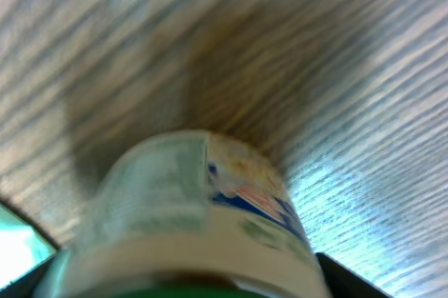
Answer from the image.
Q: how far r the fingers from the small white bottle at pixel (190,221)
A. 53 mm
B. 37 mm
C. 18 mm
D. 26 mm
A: B. 37 mm
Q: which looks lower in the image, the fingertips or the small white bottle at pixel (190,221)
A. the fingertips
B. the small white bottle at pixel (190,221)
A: A. the fingertips
